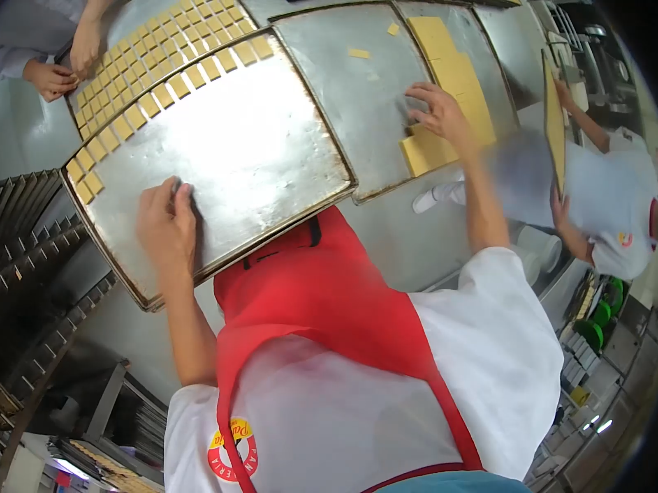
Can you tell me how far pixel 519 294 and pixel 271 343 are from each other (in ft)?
0.965

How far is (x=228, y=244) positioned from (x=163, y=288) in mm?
128

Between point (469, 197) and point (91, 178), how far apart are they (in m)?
0.646

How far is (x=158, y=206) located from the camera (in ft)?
0.871

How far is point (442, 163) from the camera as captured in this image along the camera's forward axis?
52.8 centimetres

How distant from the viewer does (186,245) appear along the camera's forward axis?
0.944ft

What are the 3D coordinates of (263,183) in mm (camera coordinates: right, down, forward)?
(-102, -101, 382)

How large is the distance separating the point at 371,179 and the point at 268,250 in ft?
0.850

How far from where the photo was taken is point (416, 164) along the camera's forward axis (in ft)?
1.703

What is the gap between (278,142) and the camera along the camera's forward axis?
372mm

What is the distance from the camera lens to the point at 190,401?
242 millimetres

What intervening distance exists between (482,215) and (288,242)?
0.380m

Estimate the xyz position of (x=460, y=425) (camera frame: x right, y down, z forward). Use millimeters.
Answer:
(111, 138, 143)

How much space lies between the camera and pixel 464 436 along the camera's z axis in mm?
134

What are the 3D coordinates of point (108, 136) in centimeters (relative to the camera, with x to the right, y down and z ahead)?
(-34.0, -18.2, 25.7)

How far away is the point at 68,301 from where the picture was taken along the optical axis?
95.1cm

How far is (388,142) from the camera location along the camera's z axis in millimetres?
508
